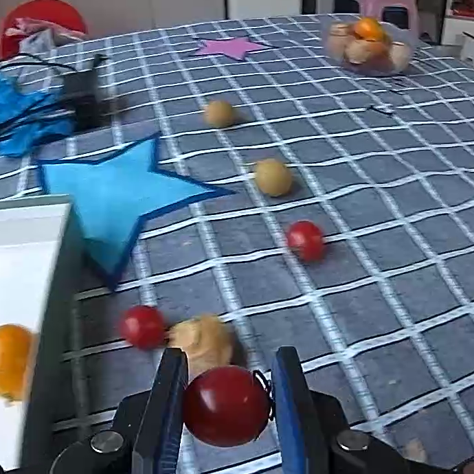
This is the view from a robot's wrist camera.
would the red cherry tomato at [228, 408] travel farther from the camera or closer to it on its way to the small red tomato at [140, 324]? -> farther
Would the gripper, opening to 11 mm, be too small for the small red tomato at [140, 324]? Write 1 for yes and 0 for no. -> 1
Tell me whether the red cherry tomato at [228, 408] is left or right of the small red tomato at [140, 324] in the image. -> right
